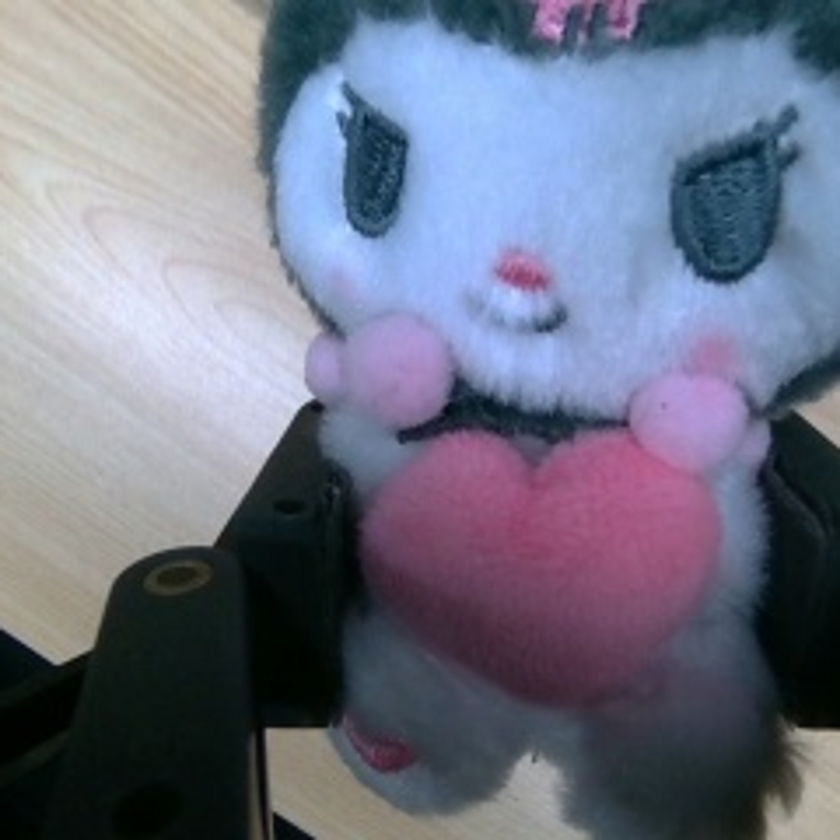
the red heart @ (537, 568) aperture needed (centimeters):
3.1
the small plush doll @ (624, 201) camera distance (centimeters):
6.6
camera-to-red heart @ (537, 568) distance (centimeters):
7.1
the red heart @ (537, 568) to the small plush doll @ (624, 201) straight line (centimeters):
3.4
